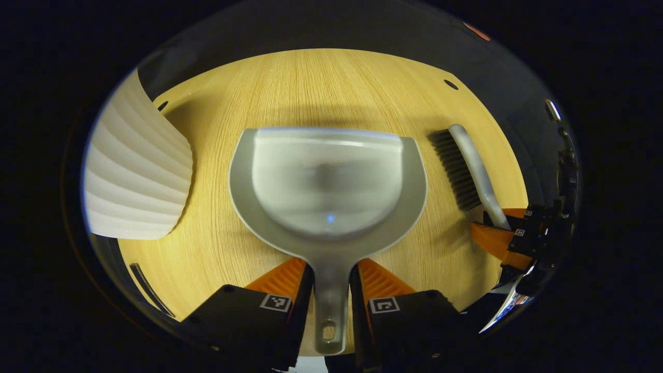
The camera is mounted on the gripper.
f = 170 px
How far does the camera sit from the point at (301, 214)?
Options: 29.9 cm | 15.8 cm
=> 15.8 cm
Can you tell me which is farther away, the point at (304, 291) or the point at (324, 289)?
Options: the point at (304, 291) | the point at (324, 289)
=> the point at (324, 289)
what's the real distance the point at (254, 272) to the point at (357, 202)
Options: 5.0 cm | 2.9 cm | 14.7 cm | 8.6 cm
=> 14.7 cm
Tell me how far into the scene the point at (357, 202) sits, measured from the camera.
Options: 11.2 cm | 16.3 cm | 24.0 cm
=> 16.3 cm
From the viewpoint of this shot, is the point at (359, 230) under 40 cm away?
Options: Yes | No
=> Yes
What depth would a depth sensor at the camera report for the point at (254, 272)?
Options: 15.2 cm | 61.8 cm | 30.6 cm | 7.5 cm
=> 15.2 cm
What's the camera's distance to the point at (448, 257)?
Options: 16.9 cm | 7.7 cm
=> 16.9 cm
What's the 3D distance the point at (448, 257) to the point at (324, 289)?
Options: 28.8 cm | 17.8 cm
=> 17.8 cm
